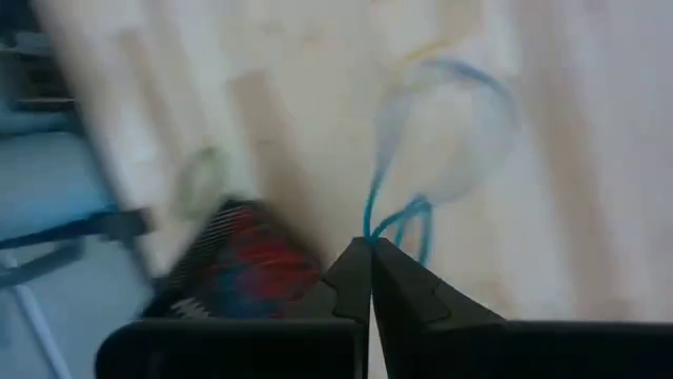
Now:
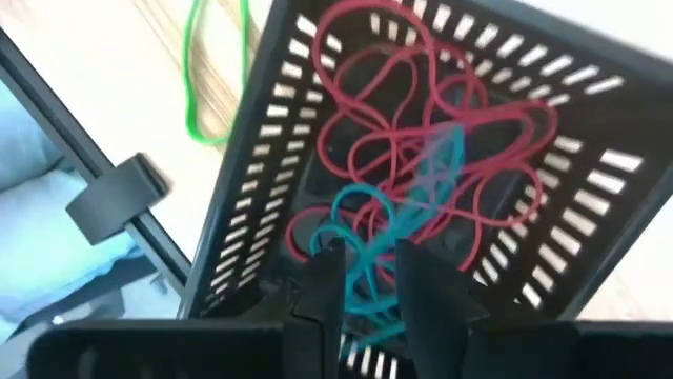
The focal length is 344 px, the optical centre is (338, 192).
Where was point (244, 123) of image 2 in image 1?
[193, 240]
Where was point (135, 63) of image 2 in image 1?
[156, 168]
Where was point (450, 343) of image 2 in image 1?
on the gripper
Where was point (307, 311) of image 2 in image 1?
on the gripper
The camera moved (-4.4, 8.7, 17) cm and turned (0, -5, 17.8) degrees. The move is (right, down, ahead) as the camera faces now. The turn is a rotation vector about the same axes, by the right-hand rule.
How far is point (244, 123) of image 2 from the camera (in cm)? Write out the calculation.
Same point in image 1: (193, 240)
Lens distortion: small
Without the rotation = (193, 240) rotated by (0, 5, -17.8) degrees = (247, 275)
Parallax in y = 275 - 123 = 152 px
Pixels from centre = 275 - 192 = 83 px
Depth = (focal length × move down - pixels from centre × move ahead) / parallax = (344 × 8.7 - 83 × 17) / 152 = (2992.8 - 1411) / 152 = 1581.8 / 152 = 10.4 cm
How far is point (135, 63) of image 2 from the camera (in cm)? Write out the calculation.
Same point in image 1: (156, 168)
Lens distortion: small
Without the rotation = (156, 168) rotated by (0, 5, -17.8) degrees = (194, 219)
Parallax in y = 219 - 63 = 156 px
Pixels from centre = 219 - 192 = 27 px
Depth = (focal length × move down - pixels from centre × move ahead) / parallax = (344 × 8.7 - 27 × 17) / 156 = (2992.8 - 459) / 156 = 2533.8 / 156 = 16.2 cm
